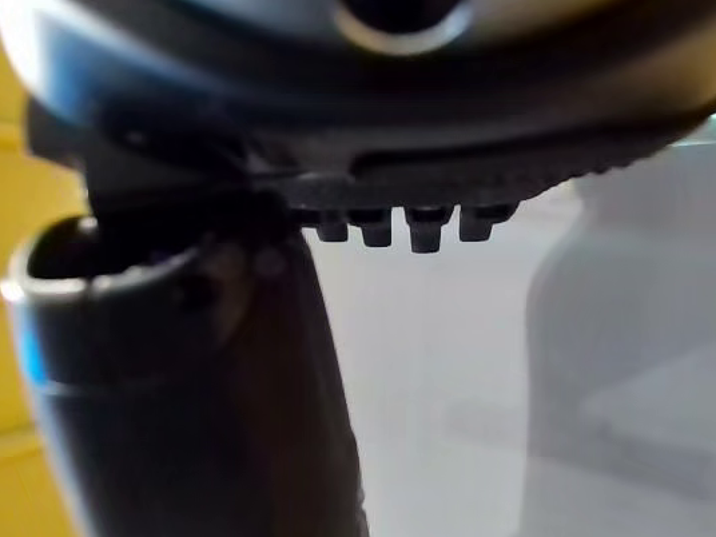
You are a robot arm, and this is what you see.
The spot at <311, 518> lies at roughly 0.071 metres from the camera.
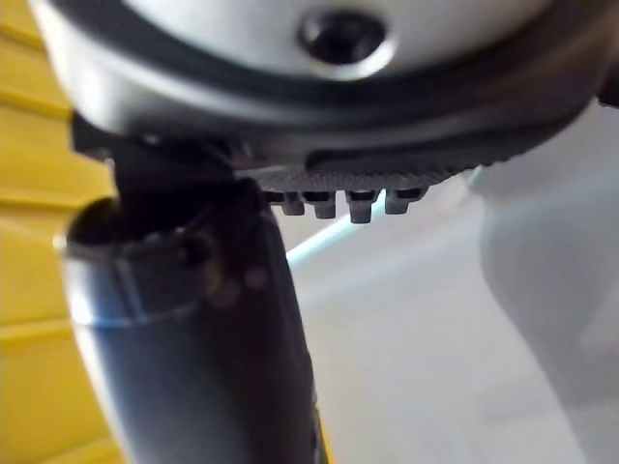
The spot at <274, 387> lies at roughly 0.074 metres from the camera.
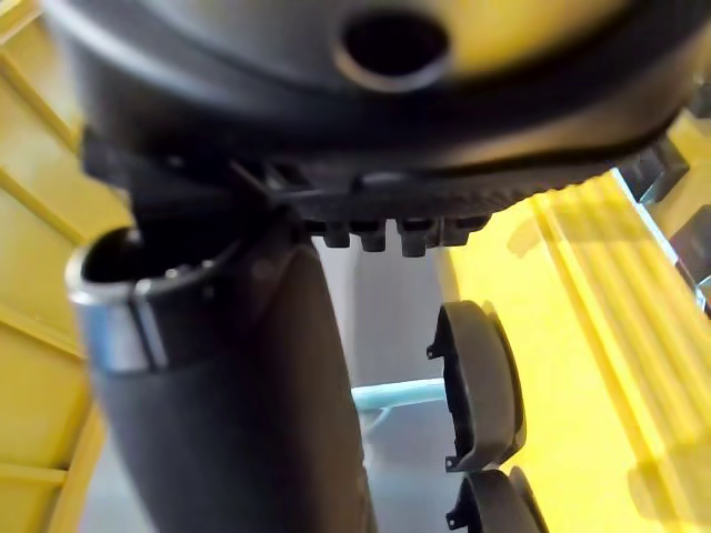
The spot at <338, 183> lies at roughly 0.066 metres from the camera.
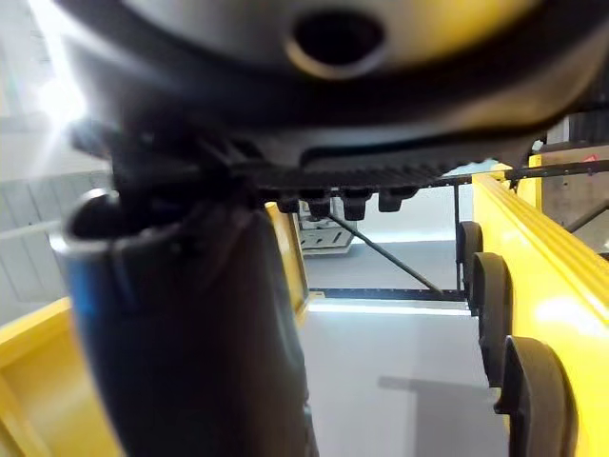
The spot at <183, 288> lies at roughly 0.051 metres from the camera.
